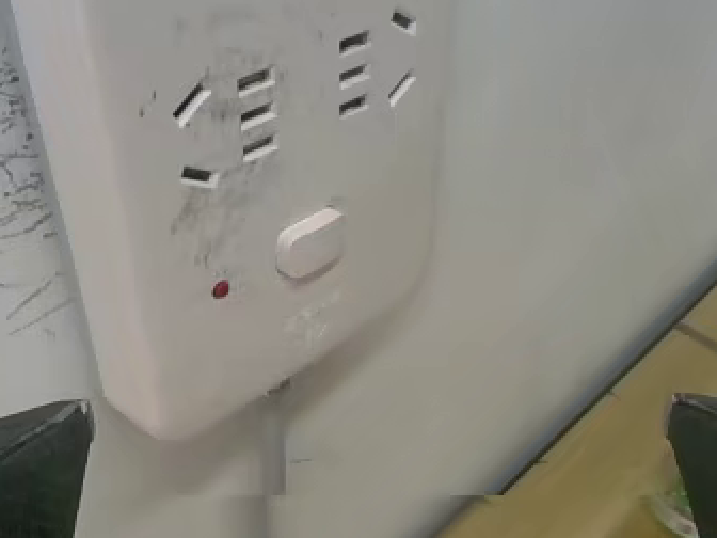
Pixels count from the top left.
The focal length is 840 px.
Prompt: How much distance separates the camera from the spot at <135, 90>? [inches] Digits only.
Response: 5.2

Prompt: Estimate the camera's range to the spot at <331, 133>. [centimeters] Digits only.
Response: 16.8

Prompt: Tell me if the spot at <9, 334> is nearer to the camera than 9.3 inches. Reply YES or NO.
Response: YES

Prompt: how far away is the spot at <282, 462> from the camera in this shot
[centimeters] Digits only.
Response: 25.5

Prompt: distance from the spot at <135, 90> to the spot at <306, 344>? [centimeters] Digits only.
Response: 7.8

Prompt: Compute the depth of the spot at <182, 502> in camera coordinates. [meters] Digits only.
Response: 0.220

